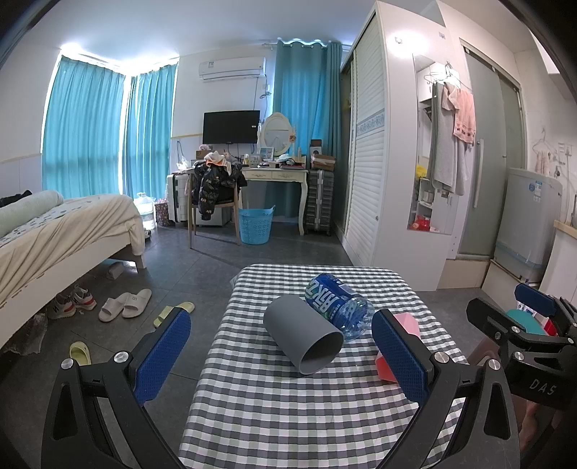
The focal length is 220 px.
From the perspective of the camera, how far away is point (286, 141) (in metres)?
2.411

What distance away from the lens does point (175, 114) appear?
2.447 meters

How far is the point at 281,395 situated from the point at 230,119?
2.851 metres

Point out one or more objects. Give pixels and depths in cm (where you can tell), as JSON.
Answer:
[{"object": "bed", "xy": [54, 238]}, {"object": "grey cup", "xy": [303, 334], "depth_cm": 24.1}, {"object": "checked table", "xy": [289, 408], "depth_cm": 20.3}, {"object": "pink faceted cup", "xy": [406, 323]}, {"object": "blue water bottle", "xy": [339, 307]}]

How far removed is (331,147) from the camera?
7.985 ft

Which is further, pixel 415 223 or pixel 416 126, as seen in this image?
pixel 415 223

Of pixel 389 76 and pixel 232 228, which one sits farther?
pixel 232 228

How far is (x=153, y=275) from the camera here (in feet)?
4.679

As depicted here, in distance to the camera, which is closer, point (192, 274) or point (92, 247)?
point (92, 247)

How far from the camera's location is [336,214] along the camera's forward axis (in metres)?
2.458

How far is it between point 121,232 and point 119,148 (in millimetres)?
2438

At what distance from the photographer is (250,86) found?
2.250 metres

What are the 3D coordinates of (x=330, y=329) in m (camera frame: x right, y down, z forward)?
(0.058, 0.096, 0.241)

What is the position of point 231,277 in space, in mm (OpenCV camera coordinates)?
(-336, 211, 1507)

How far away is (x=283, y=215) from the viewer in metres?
2.770

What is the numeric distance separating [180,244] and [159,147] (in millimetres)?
1756

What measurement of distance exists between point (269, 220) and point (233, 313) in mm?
1749

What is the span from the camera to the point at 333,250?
2.047 m
